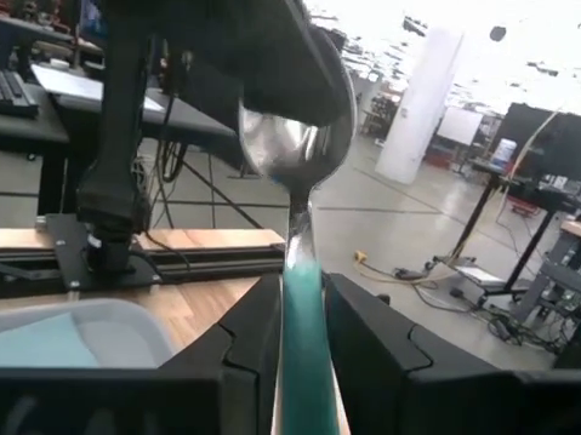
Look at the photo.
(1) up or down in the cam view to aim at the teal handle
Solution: down
